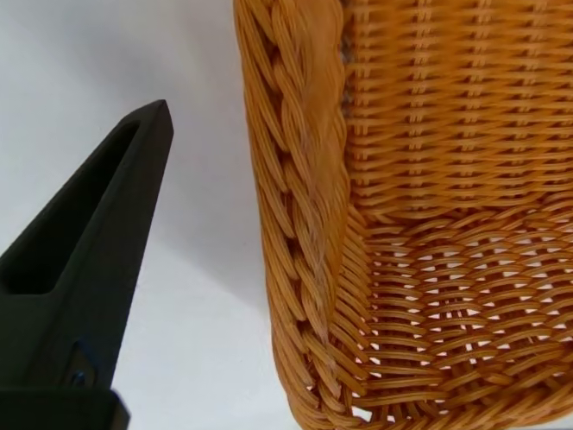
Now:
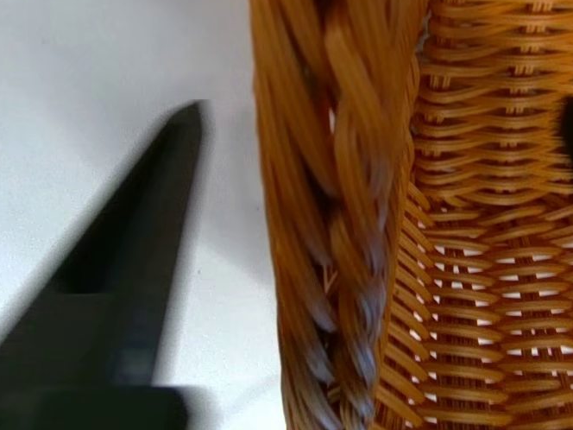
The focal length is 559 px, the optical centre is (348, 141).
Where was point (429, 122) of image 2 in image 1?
[357, 159]
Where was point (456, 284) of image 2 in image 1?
[390, 274]
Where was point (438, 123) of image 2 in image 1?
[364, 160]
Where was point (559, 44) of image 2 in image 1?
[438, 100]
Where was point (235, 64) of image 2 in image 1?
[220, 129]
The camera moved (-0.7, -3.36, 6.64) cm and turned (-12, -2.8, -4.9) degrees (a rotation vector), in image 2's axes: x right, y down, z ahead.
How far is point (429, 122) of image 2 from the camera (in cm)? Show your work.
Same point in image 1: (357, 159)
Lens distortion: small
Without the rotation = (357, 159) rotated by (12, 2.8, 4.9) degrees = (388, 43)
Disparity in y = 43 - 122 = -79 px
Pixels from centre = 43 - 141 = -98 px
Depth = (focal length × move down - pixels from centre × move ahead) / disparity = (559 × (-3.36) - (-98) × 6.64) / (-79) = (-1878.24 - (-650.72)) / (-79) = -1227.52 / (-79) = 15.5 cm
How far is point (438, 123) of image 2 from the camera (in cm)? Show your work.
Same point in image 1: (364, 160)
Lens distortion: small
Without the rotation = (364, 160) rotated by (12, 2.8, 4.9) degrees = (395, 44)
Disparity in y = 44 - 123 = -79 px
Pixels from centre = 44 - 141 = -97 px
Depth = (focal length × move down - pixels from centre × move ahead) / disparity = (559 × (-3.36) - (-97) × 6.64) / (-79) = (-1878.24 - (-644.08)) / (-79) = -1234.16 / (-79) = 15.6 cm
